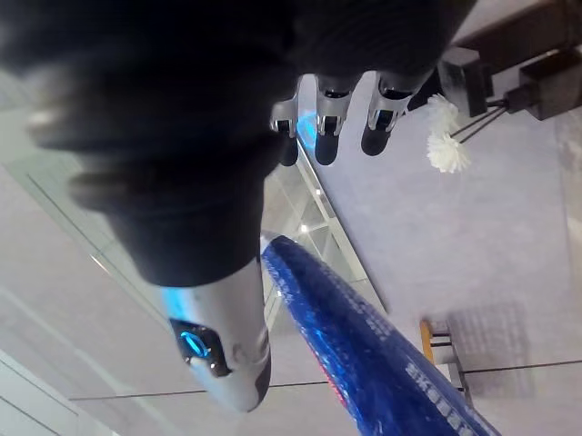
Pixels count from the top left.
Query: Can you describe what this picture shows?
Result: A black and silver robot hand is seen close up beside a shiny blue package with white lettering, with white fluffy flowers and pale grey surfaces behind them.
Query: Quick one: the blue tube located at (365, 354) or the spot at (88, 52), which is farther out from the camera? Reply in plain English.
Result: My answer is the blue tube located at (365, 354).
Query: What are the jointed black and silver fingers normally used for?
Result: gripping and holding things
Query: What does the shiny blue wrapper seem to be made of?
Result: thin plastic
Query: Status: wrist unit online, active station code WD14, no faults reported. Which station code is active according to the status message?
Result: The active station code is WD14.
